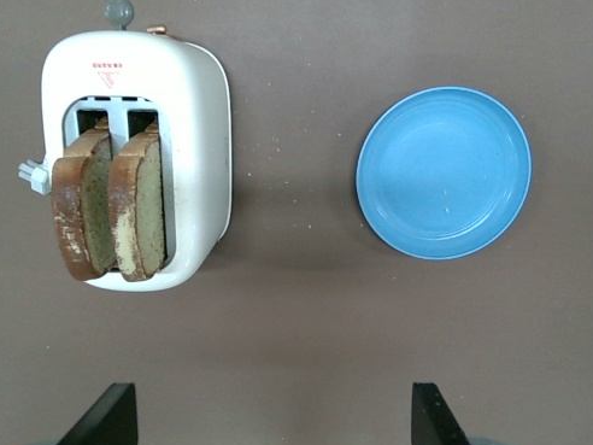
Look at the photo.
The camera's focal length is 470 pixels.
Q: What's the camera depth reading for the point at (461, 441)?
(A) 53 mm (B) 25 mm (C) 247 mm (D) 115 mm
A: (D) 115 mm
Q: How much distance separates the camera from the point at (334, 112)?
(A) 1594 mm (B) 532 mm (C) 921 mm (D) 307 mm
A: (B) 532 mm
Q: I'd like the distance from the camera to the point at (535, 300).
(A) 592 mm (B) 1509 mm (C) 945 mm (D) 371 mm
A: (A) 592 mm
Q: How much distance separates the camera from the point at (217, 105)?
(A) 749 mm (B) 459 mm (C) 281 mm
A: (B) 459 mm
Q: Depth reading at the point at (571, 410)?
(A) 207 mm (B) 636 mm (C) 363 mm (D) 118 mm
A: (B) 636 mm
